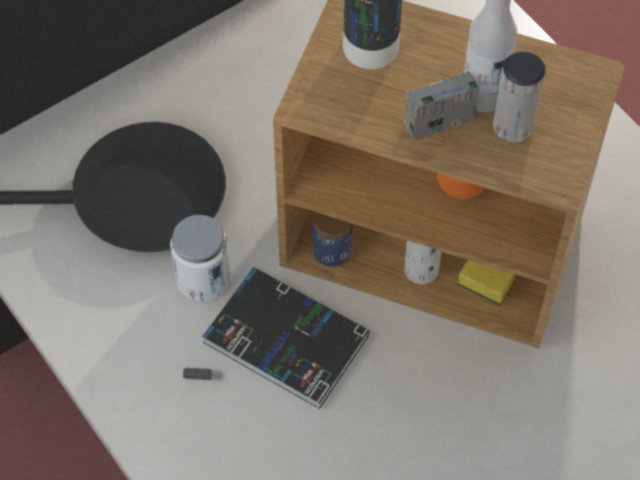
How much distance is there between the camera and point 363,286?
2.337 metres

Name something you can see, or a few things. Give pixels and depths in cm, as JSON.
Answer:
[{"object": "can", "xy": [518, 96], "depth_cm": 191.4}, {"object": "box", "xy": [441, 105], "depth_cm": 196.3}]

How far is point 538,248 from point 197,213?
22.32 inches

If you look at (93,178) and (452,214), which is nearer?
(452,214)

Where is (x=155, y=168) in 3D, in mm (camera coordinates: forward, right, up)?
(2455, -264, 115)

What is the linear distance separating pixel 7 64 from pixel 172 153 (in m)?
0.296

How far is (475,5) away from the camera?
8.621 feet

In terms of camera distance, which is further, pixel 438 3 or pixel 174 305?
pixel 438 3

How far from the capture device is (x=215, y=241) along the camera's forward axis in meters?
2.240

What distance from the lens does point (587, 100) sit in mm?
2041

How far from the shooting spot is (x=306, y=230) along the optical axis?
2.387 m

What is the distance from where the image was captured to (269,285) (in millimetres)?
2328

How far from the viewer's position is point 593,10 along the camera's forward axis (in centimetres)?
345.3

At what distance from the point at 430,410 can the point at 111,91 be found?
76.6cm

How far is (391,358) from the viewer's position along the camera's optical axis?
2.288 m

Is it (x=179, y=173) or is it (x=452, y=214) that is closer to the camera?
(x=452, y=214)

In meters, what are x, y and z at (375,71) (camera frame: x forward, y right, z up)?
(2.065, 0.075, 0.227)

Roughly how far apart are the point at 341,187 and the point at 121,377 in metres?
0.435
